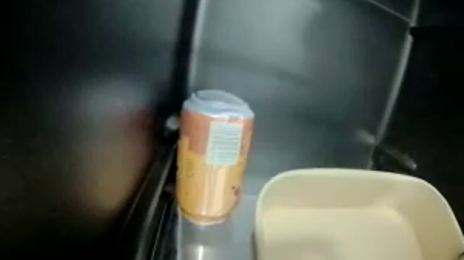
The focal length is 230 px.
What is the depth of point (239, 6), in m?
0.221
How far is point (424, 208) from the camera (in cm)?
15.9
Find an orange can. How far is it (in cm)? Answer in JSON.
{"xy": [216, 120], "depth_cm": 17.2}
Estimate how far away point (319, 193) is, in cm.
15.2
